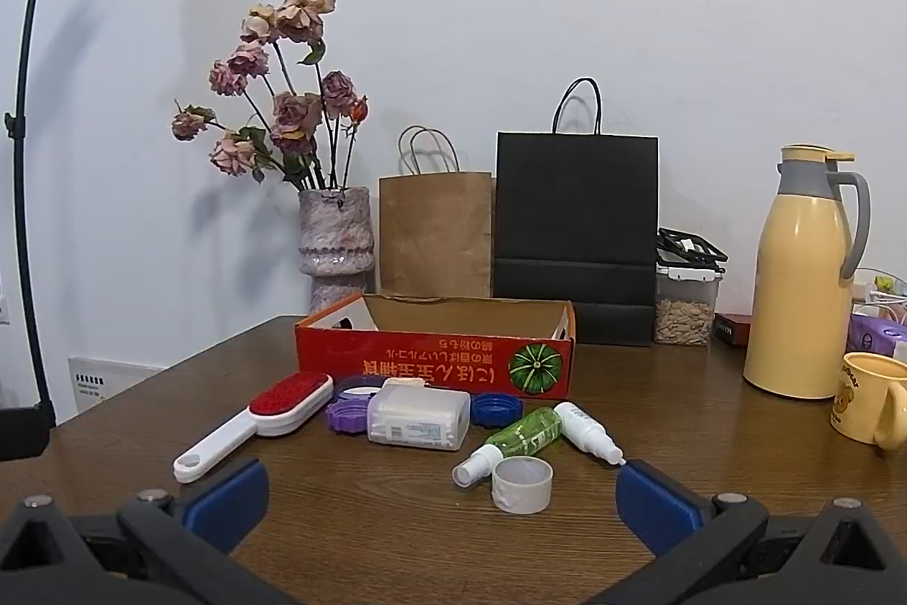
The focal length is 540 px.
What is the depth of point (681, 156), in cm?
82.7
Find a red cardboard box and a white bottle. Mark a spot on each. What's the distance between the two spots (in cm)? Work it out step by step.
Red cardboard box: pixel (476, 345), depth ~ 58.8 cm
White bottle: pixel (584, 433), depth ~ 45.6 cm
Offset across the image ~ 11.6 cm
Depth offset = 58.8 - 45.6 = 13.2 cm
Distance = sqrt(offset across the image**2 + depth offset**2) = sqrt(11.6**2 + 13.2**2) = 17.6 cm
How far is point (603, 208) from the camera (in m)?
0.773
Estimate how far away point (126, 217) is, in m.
1.096
